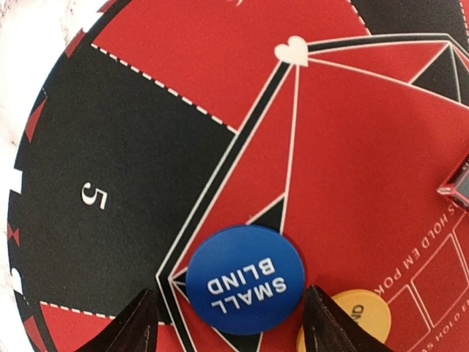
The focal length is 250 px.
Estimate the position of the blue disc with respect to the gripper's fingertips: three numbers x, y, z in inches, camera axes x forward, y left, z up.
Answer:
(0.0, -0.2, 0.4)
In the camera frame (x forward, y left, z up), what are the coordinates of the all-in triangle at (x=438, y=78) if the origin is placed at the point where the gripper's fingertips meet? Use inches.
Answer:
(0.2, -4.5, 4.1)
